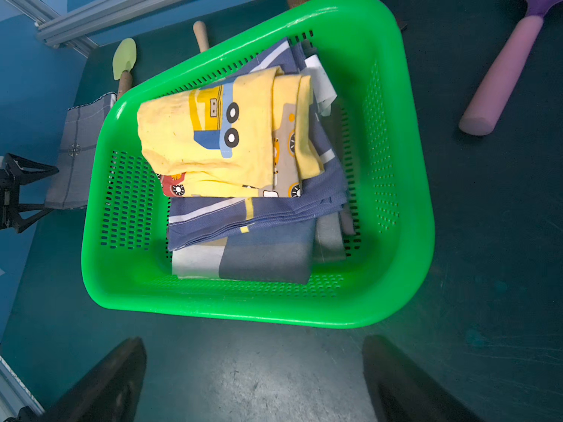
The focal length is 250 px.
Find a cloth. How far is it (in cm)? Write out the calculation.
Position in the image: (67, 195)
Edges: (63, 208), (92, 102)
Size in pixels = sqrt((92 - 63)**2 + (208 - 102)**2) = 110 px
Real size ~ 22.6 cm
Distance from the camera = focal length * real size / size in pixels = 250 * 22.6 / 110 = 51.4 cm
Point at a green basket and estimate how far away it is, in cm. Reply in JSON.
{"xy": [359, 290], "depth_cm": 18.8}
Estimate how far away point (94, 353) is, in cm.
42.3
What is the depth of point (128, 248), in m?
0.360
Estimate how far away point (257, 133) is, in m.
0.248
